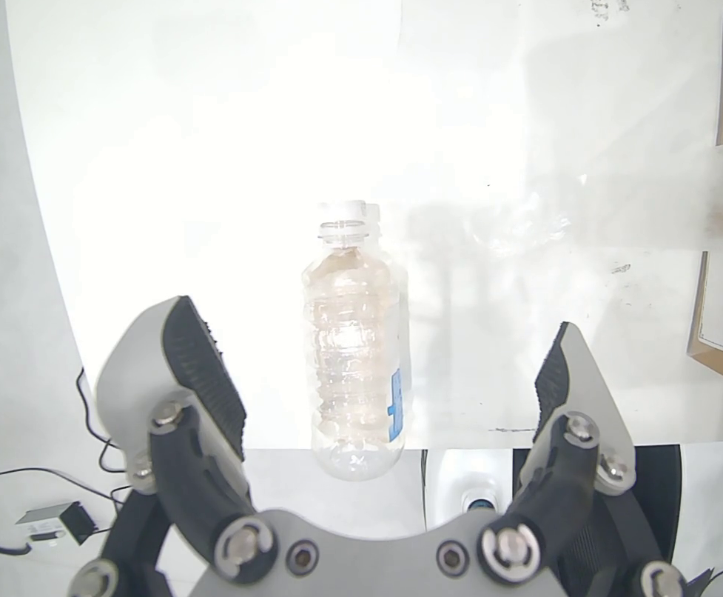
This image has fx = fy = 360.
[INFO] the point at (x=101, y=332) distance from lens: 29.4cm
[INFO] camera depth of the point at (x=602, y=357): 25.3cm
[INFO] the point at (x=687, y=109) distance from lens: 21.0cm
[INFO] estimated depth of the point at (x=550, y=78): 21.7cm
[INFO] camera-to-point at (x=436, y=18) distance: 21.8cm
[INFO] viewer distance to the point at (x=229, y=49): 23.5cm
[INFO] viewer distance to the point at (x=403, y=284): 25.7cm
